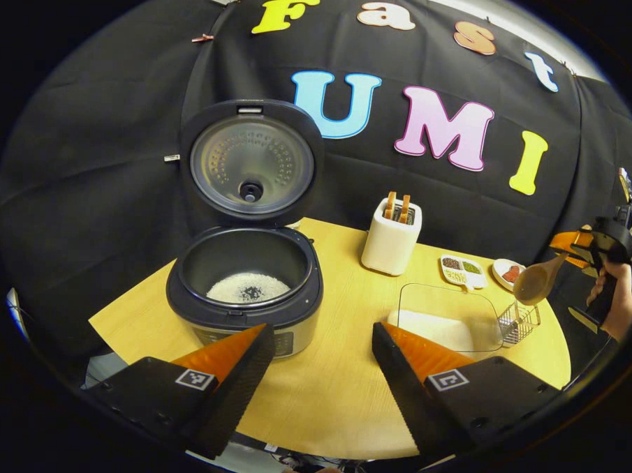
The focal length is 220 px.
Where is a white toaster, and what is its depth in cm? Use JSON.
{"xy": [392, 237], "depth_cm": 50.2}
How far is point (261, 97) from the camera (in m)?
0.713
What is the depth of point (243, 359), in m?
0.091
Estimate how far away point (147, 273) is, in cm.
73.4
